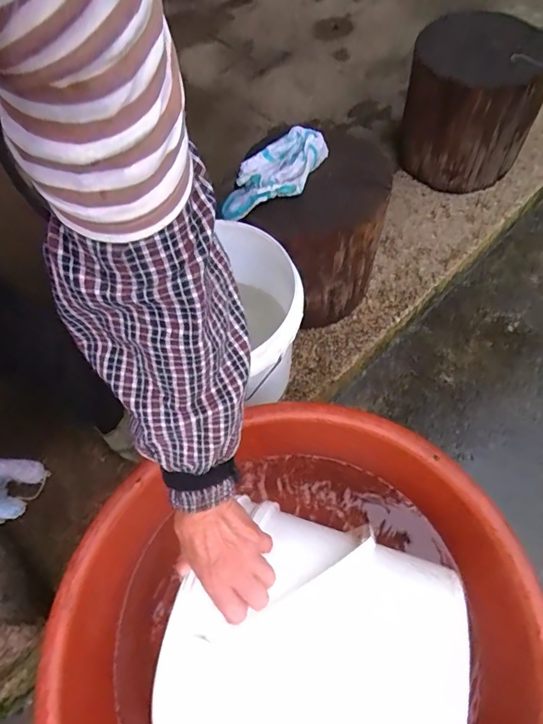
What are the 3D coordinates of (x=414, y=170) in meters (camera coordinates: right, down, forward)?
(0.359, -0.483, 1.112)

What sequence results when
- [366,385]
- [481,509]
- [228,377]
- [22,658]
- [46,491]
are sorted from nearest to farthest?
[228,377] < [481,509] < [22,658] < [46,491] < [366,385]

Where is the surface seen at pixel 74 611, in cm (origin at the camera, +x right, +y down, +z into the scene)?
(-22.4, 28.4, 50.2)

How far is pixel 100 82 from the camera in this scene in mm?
179

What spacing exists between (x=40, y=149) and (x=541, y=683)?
61.0cm

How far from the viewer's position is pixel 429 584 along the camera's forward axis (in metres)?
0.45

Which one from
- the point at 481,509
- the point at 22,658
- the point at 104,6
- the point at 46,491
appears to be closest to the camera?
the point at 104,6

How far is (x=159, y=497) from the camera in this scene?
0.55 meters

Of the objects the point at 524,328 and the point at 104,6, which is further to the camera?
the point at 524,328

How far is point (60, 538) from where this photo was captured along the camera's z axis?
2.367 ft

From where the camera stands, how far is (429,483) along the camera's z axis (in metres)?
0.56

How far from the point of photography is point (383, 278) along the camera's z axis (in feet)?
3.13

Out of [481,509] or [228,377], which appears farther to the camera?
[481,509]

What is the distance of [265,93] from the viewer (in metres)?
1.49

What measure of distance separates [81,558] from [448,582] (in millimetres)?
415

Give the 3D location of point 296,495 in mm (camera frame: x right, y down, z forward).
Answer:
(37, 199, 658)

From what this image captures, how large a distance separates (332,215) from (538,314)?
572 mm

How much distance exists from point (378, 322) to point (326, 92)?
85.8 cm

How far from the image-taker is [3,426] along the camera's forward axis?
787 mm

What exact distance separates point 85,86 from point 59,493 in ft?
2.43

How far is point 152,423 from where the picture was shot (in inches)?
12.08

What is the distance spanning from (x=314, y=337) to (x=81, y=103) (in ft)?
2.39

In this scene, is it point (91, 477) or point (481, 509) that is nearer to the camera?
point (481, 509)
